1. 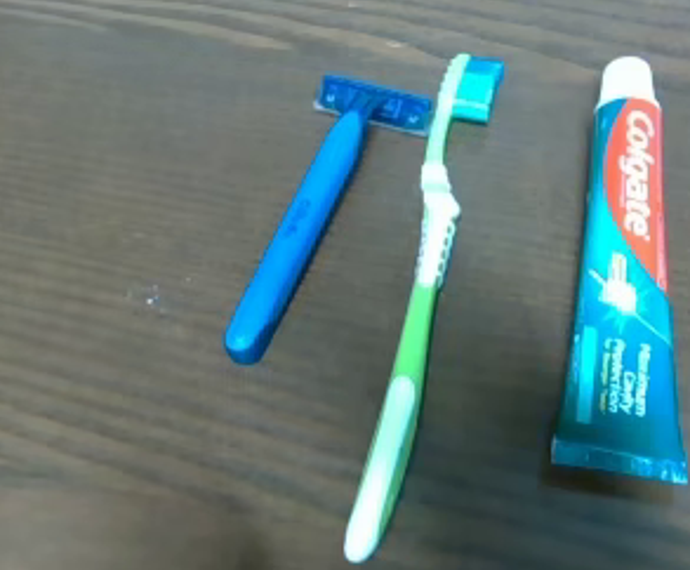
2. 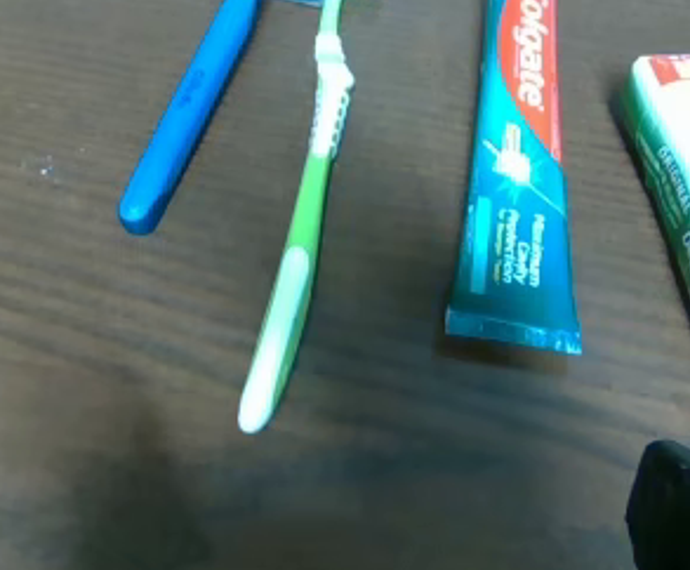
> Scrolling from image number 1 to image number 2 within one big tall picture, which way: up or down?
down
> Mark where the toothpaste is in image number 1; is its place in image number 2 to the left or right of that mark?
left
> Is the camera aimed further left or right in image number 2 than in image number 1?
right
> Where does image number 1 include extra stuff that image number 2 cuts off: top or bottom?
top
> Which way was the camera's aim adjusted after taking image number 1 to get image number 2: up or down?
down
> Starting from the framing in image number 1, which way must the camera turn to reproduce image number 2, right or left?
right
